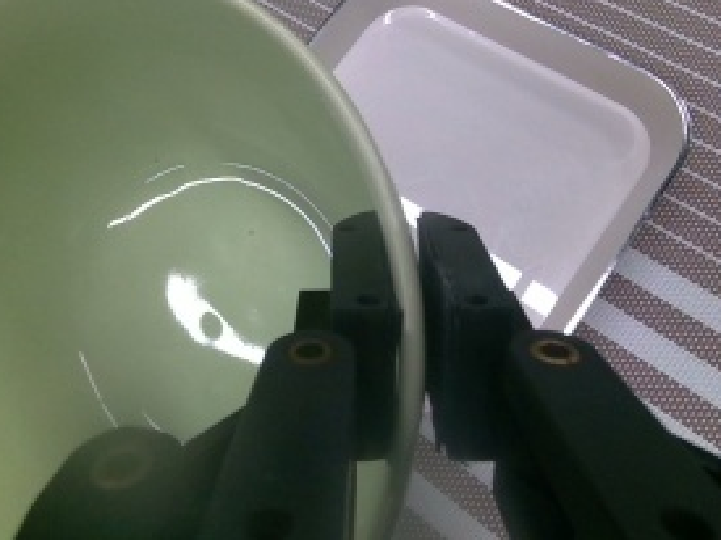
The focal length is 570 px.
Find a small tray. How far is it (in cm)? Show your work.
Location: (530, 129)
Opposite edges: (322, 24), (635, 227)
Apparent span = sqrt((635 - 322)^2 + (227 - 24)^2) = 373 px
Physical span ≈ 15.7 cm
Depth = focal length * physical span / apparent span = 570 * 15.7 / 373 = 24.0 cm
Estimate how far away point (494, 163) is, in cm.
23.2
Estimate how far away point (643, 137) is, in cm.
22.1
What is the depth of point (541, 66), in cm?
24.0
